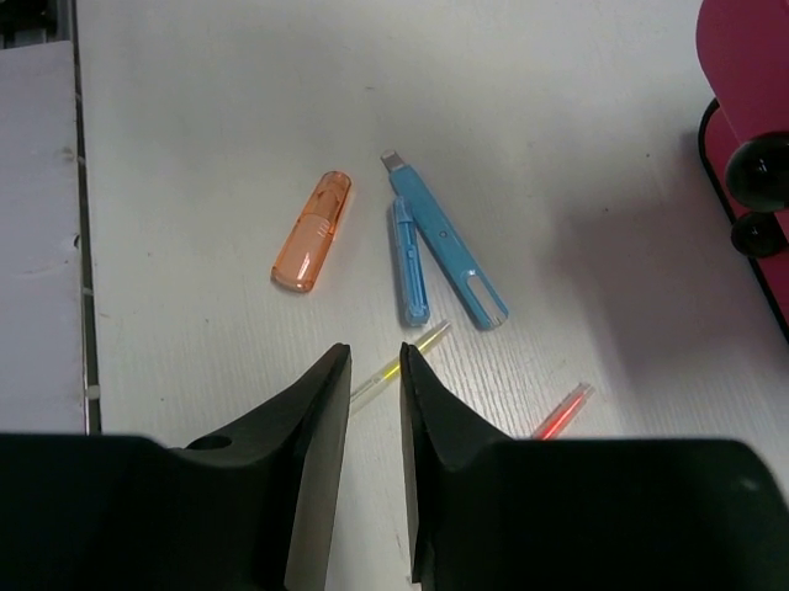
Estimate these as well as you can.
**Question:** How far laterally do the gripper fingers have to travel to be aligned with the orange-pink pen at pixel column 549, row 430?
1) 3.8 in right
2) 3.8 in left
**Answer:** 1

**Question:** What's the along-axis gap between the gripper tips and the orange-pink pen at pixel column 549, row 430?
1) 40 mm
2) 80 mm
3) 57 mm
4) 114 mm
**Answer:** 1

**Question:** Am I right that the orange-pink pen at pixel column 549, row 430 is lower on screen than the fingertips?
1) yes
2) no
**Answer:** 1

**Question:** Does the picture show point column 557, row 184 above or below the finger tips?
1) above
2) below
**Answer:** 1

